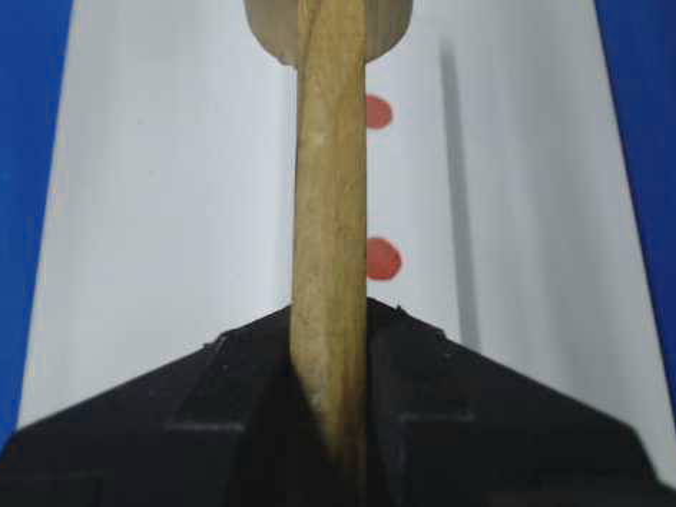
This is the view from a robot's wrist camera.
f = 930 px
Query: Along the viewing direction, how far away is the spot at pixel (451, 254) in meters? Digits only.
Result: 0.323
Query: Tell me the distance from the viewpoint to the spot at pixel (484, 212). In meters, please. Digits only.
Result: 0.356
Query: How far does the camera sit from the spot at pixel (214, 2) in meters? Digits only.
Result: 0.376
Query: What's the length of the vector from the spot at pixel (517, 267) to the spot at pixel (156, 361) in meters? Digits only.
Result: 0.137
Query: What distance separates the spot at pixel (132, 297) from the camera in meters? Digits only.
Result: 0.315
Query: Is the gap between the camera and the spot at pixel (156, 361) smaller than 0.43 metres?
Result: yes
